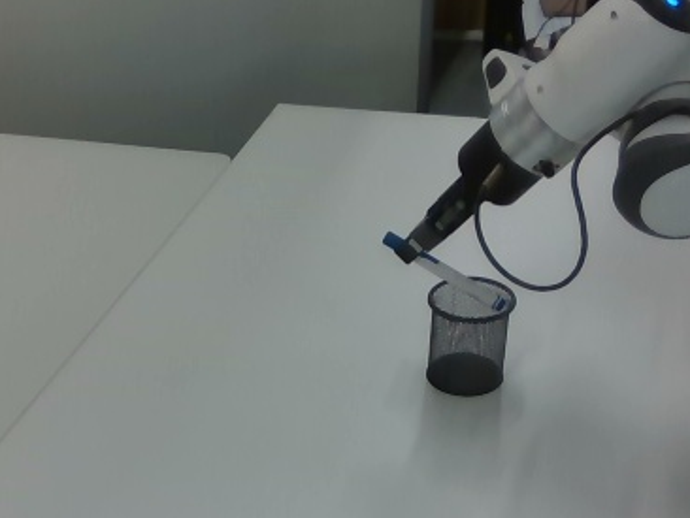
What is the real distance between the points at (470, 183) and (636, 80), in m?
0.18
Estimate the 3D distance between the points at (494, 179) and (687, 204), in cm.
19.1
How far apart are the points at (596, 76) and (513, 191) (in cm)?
14.4
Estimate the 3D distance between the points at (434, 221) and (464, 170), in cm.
5.4
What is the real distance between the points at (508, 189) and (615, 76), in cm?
15.1
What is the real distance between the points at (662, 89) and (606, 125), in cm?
5.5
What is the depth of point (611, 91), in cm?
96.7
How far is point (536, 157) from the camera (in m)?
1.03
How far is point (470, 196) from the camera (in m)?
1.09
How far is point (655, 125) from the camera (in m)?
0.96
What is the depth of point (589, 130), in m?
1.01
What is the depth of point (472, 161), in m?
1.08
